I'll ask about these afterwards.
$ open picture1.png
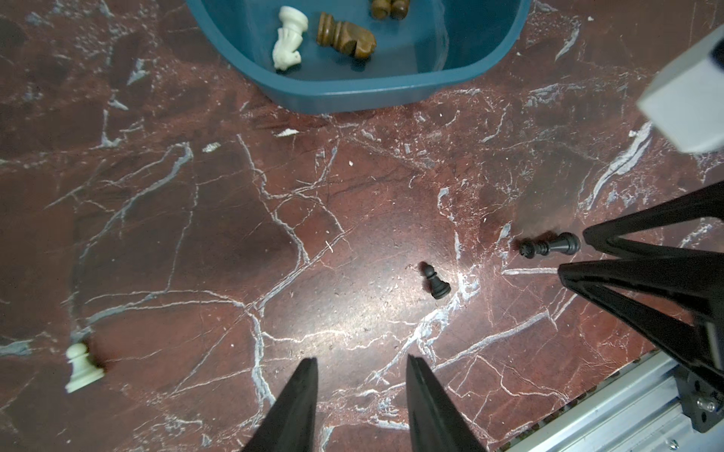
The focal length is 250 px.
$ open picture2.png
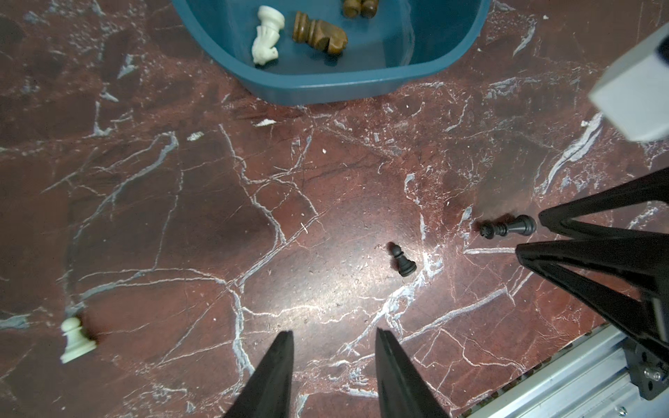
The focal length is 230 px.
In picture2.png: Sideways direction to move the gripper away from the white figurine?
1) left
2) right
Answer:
2
